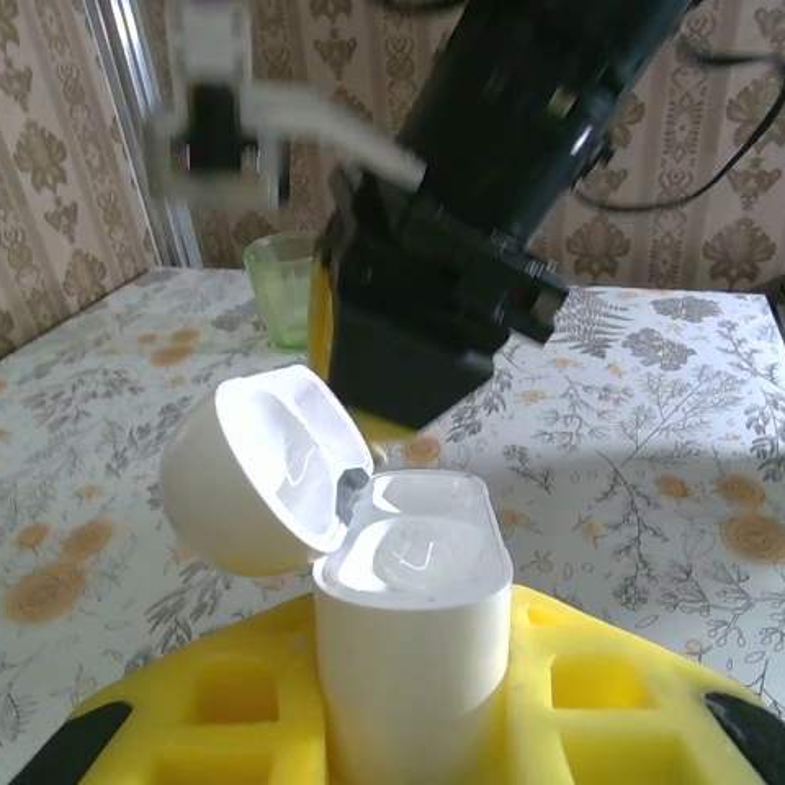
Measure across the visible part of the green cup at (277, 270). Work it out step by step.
Actual size ≈ 10.3 cm
Edge pixels: (270, 339), (281, 232)
Apparent size = sqrt((281 - 270)^2 + (339 - 232)^2) = 108 px
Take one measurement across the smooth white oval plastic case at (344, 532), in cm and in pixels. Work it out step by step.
Actual size ≈ 4.6 cm
Edge pixels: (244, 378), (485, 748)
Apparent size = sqrt((485 - 244)^2 + (748 - 378)^2) = 442 px
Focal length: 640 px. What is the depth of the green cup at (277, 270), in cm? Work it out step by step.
Distance = focal length * actual size / apparent size = 640 * 10.3 / 108 = 61.0 cm
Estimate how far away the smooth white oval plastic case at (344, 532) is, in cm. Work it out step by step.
Distance = focal length * actual size / apparent size = 640 * 4.6 / 442 = 6.7 cm
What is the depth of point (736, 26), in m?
0.556
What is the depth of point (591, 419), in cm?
45.9
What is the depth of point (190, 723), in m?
0.061
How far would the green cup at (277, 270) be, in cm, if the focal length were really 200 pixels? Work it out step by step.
Distance = focal length * actual size / apparent size = 200 * 10.3 / 108 = 19.1 cm
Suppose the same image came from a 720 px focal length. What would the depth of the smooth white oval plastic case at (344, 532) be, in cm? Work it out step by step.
Distance = focal length * actual size / apparent size = 720 * 4.6 / 442 = 7.5 cm
